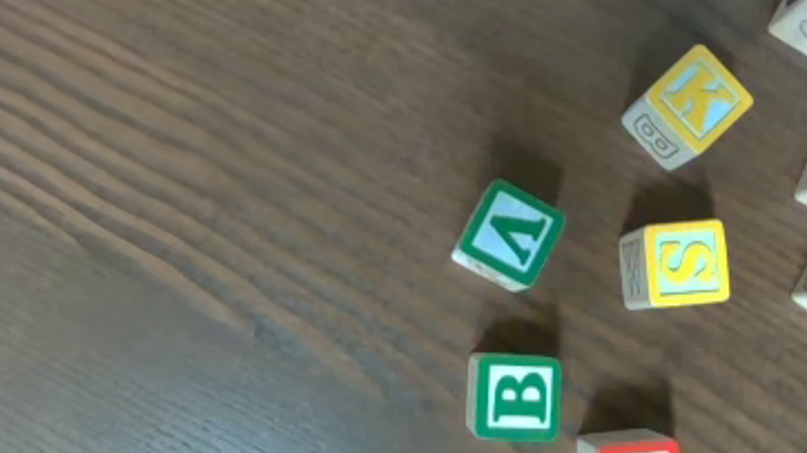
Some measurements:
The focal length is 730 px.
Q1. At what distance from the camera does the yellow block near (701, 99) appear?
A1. 0.264 m

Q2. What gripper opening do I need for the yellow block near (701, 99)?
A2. 0.030 m

